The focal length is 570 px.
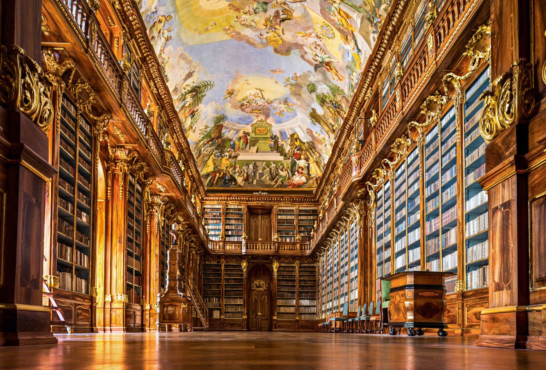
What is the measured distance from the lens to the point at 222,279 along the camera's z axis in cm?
2941

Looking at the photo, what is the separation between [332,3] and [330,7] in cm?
24

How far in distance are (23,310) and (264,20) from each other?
16928 millimetres

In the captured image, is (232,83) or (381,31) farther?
(232,83)

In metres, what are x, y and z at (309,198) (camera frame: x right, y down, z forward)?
(1.90, 0.70, 29.80)

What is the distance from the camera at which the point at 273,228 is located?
29.7 meters

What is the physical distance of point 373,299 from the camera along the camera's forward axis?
1631cm

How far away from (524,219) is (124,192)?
11.0 m

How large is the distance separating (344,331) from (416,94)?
10.5 metres

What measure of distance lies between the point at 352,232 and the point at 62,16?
563 inches

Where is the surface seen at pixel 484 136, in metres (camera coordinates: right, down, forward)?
(1.89, -0.43, 5.08)

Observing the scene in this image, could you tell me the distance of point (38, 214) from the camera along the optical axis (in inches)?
170

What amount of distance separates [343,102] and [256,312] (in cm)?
1345

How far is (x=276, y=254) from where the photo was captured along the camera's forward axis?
95.5 feet

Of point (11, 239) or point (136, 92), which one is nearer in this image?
point (11, 239)

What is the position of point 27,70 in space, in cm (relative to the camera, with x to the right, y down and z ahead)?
(-182, -85, 421)

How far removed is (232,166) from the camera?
30.0 m

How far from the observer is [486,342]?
4.64m

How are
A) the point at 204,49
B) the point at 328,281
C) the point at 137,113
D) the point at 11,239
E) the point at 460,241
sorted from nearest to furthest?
the point at 11,239, the point at 460,241, the point at 137,113, the point at 204,49, the point at 328,281

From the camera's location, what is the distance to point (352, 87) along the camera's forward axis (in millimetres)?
19359

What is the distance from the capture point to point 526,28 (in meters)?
4.78

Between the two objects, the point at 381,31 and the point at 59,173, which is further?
the point at 381,31

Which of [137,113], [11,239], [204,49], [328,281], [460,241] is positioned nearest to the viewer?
[11,239]
